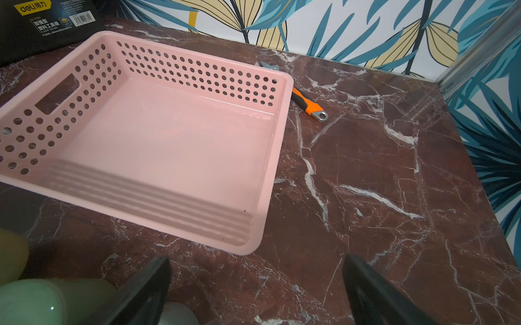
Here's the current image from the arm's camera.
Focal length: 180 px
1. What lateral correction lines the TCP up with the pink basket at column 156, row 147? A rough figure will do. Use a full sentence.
The horizontal offset in the image from the tool tip to the pink basket at column 156, row 147 is 17 centimeters left.
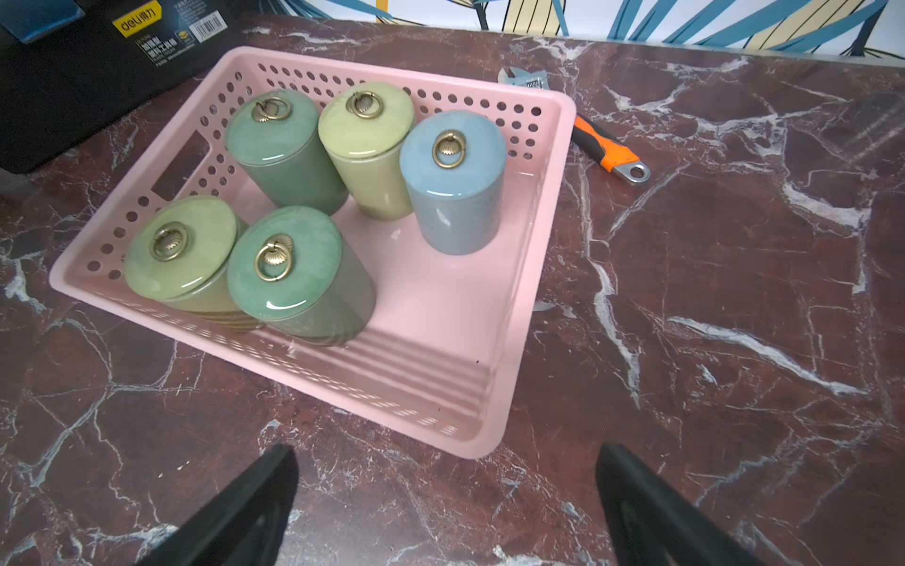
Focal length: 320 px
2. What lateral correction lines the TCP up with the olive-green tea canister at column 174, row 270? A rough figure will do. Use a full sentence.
The horizontal offset in the image from the tool tip to the olive-green tea canister at column 174, row 270 is 18 centimeters left.
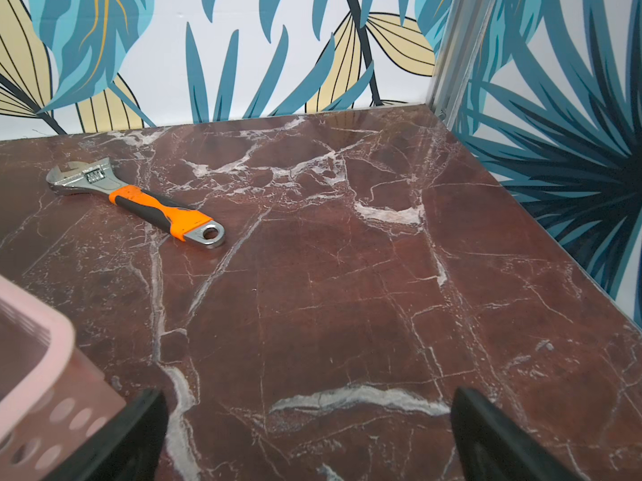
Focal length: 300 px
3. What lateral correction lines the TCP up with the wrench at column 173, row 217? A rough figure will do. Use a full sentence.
The horizontal offset in the image from the tool tip to the wrench at column 173, row 217 is 11 centimeters left.
